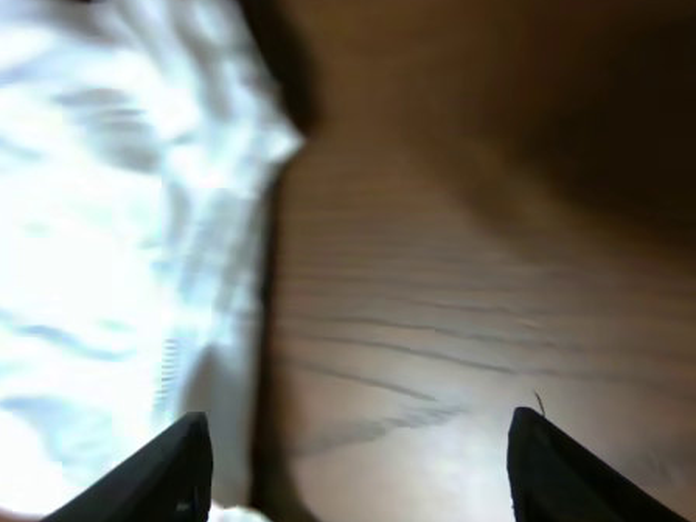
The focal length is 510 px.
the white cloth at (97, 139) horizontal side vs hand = left
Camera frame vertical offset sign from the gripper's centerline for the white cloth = up
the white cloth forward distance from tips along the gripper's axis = 5in
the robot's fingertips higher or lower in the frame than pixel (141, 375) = lower
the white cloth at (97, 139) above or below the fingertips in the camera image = above
